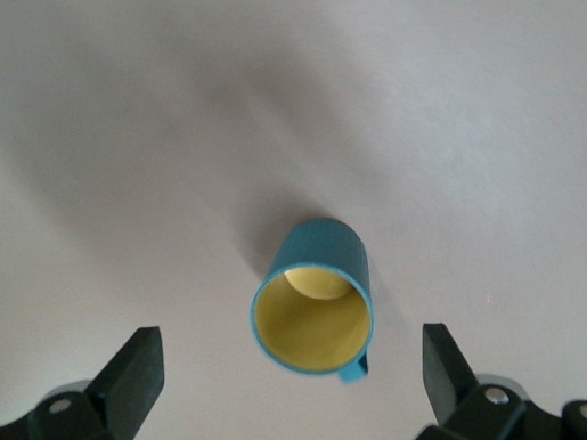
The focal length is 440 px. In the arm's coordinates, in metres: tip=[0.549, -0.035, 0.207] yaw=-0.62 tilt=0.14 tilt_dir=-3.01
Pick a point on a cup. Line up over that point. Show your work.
Cup: pixel (312, 320)
Where the gripper would land: (330, 195)
Offset right in the picture ≈ -0.012 m
Offset up in the picture ≈ -0.091 m
Picture right, in the arm's axes = (cos(yaw), sin(yaw)) = (cos(-0.62), sin(-0.62)) = (0.814, -0.581)
Picture up, in the arm's axes = (-sin(yaw), cos(yaw)) = (0.581, 0.814)
Move = offset right × picture right + offset up × picture up = -0.012 × (0.814, -0.581) + (-0.091) × (0.581, 0.814) = (-0.063, -0.067) m
Target = tip + move = (0.549, -0.035) + (-0.063, -0.067) = (0.486, -0.102) m
Length of the move = √((-0.063)² + (-0.067)²) = 0.092 m
Already lined up (within 0.02 m)? 0.092 ≥ 0.02, so no
